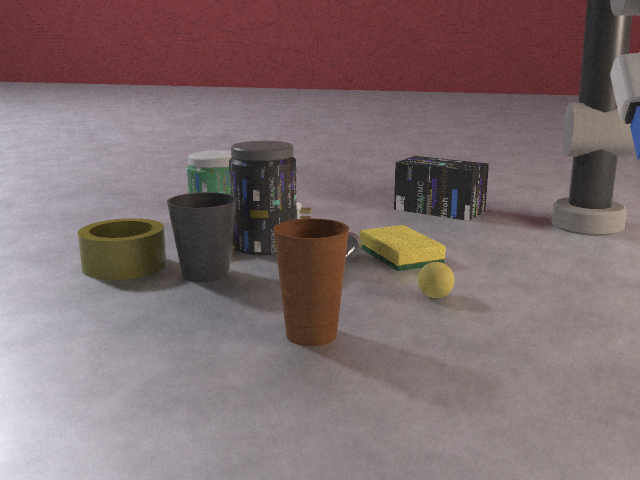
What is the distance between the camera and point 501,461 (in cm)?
46.0

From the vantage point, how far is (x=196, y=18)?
367.9 cm

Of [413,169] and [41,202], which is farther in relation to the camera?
[41,202]

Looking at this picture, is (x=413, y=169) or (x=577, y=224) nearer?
(x=577, y=224)

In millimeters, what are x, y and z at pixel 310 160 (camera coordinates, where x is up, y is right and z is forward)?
(183, -22, 1559)

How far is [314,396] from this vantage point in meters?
0.54

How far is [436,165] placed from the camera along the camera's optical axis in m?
1.07

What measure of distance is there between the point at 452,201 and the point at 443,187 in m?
0.03

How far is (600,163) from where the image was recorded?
962 millimetres

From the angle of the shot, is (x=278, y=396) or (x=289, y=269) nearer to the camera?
(x=278, y=396)

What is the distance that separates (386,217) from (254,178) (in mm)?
291

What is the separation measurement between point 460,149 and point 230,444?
1.35 m

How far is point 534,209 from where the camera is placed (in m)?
1.12

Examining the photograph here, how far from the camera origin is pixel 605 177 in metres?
0.97

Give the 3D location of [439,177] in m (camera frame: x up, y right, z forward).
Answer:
(0.098, 0.187, 1.061)

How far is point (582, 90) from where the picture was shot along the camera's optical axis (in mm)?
964

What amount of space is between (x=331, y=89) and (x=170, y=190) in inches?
95.44

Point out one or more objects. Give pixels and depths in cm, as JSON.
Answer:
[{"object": "box", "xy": [441, 187], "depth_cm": 106.3}, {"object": "cup", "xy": [311, 277], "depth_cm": 60.3}]
